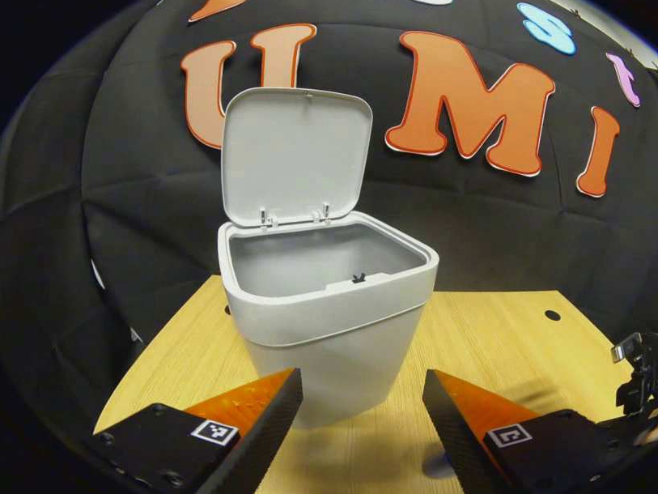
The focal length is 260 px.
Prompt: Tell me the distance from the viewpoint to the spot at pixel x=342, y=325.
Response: Its depth is about 205 mm.

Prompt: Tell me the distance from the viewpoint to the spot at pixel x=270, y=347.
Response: Its depth is about 194 mm.

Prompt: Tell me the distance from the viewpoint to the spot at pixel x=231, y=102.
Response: Its depth is about 240 mm.

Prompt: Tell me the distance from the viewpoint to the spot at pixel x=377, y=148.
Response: Its depth is about 450 mm.

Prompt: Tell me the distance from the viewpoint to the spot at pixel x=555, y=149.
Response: Its depth is about 382 mm.

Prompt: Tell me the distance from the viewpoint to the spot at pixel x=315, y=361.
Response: Its depth is about 217 mm.

